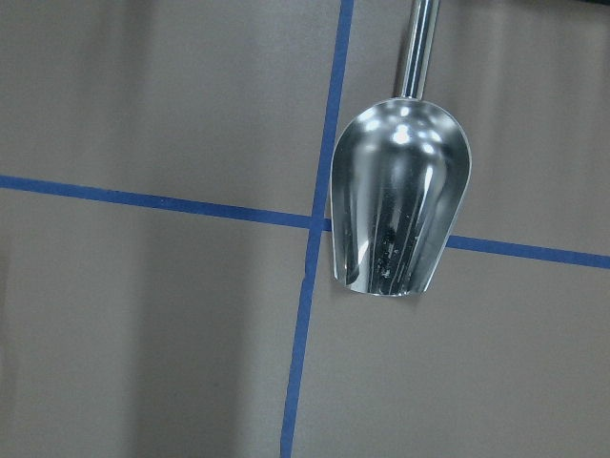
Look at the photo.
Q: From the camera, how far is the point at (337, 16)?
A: About 0.344 m.
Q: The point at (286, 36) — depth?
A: About 0.344 m.
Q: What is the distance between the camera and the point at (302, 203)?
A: About 0.348 m.
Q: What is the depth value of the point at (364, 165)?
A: About 0.309 m.
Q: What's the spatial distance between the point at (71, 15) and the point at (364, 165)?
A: About 0.259 m.
